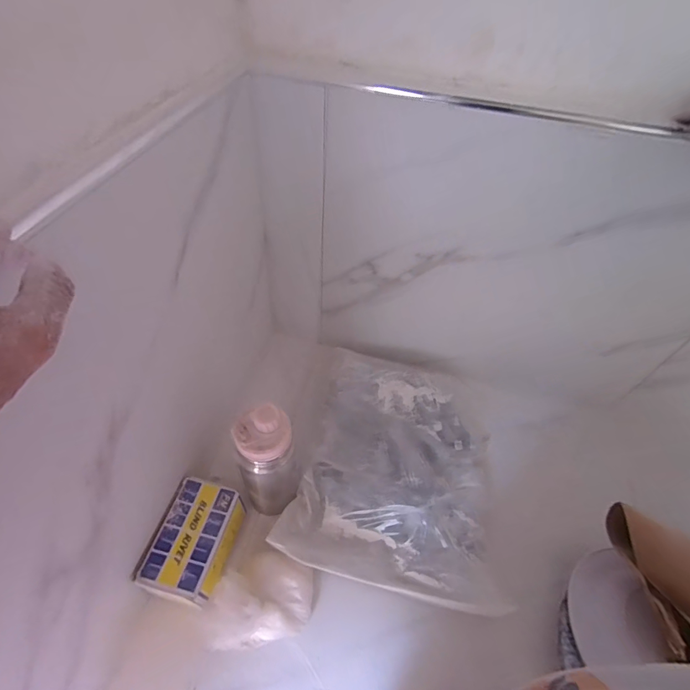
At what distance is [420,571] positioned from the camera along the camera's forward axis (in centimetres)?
52.3

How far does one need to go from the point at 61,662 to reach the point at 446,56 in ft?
2.545

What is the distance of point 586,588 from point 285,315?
663 millimetres

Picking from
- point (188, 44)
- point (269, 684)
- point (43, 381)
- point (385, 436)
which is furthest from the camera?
point (385, 436)

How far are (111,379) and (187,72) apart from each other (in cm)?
34.5

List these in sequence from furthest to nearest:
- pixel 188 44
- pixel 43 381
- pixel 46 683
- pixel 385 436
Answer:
pixel 385 436 > pixel 188 44 > pixel 46 683 > pixel 43 381

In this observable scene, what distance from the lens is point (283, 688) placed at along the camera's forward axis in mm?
496

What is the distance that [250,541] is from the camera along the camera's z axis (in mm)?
594

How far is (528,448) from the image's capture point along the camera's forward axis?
745mm

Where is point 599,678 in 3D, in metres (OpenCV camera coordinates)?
(0.154, 0.201, 0.234)

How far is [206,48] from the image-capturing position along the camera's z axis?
442 millimetres

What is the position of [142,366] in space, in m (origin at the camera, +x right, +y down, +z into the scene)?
(-0.223, 0.024, 0.427)

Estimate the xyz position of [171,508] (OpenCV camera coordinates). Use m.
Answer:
(-0.239, 0.226, 0.536)

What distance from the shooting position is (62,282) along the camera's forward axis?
0.670 ft

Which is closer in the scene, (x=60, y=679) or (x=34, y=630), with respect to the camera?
(x=34, y=630)

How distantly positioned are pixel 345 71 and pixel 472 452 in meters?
0.582

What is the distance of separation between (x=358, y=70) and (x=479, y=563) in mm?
677

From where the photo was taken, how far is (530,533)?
0.722 meters

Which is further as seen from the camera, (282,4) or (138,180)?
(282,4)

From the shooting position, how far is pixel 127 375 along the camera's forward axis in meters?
0.409

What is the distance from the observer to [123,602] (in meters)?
0.477

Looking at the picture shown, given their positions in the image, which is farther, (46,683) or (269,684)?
(269,684)

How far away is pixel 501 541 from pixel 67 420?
0.729 m
